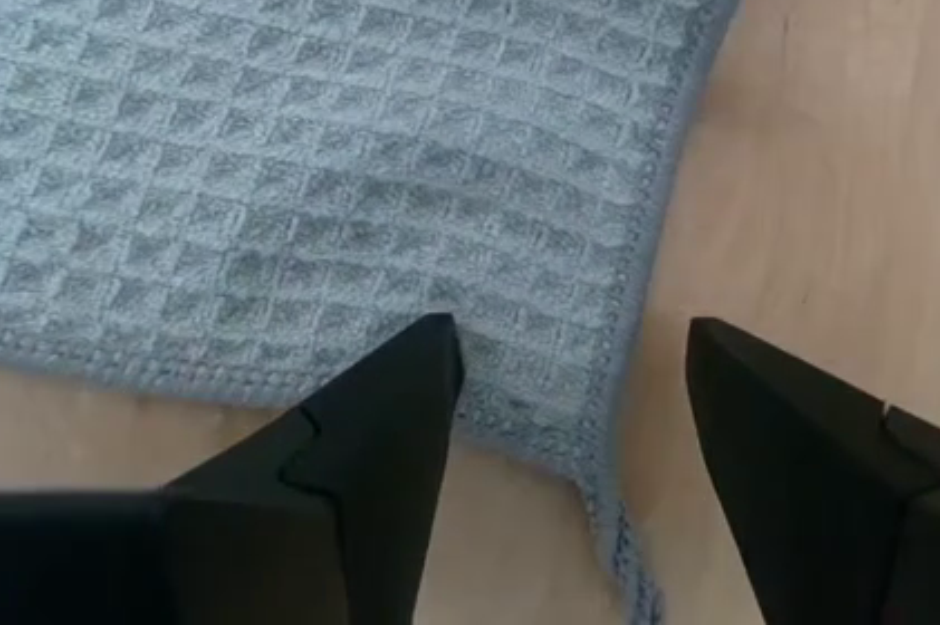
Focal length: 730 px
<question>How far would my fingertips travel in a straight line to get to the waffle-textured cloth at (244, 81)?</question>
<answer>That's about 65 millimeters.</answer>
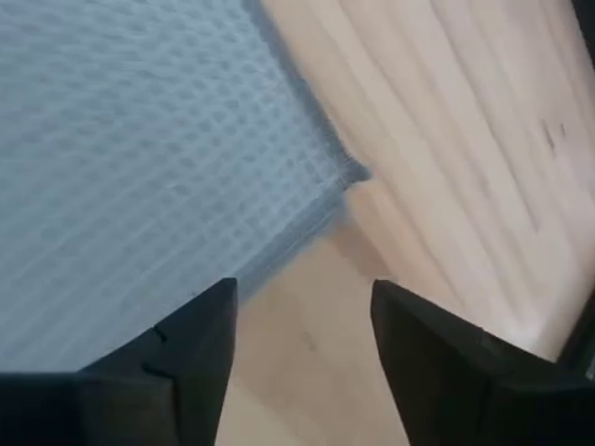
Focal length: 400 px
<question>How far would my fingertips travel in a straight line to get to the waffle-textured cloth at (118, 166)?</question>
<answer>That's about 82 millimeters.</answer>
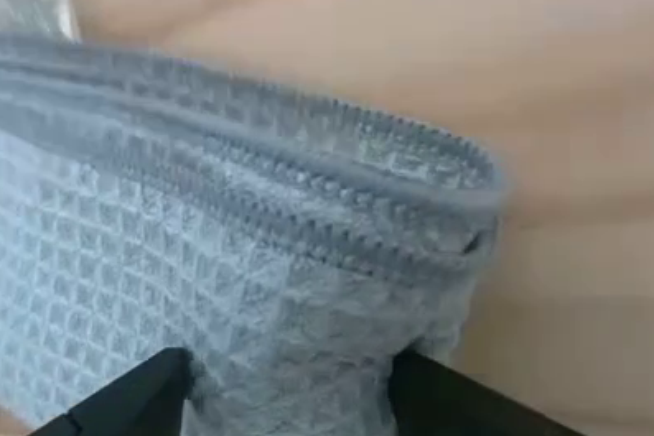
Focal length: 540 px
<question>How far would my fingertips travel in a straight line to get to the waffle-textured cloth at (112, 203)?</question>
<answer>That's about 58 millimeters.</answer>
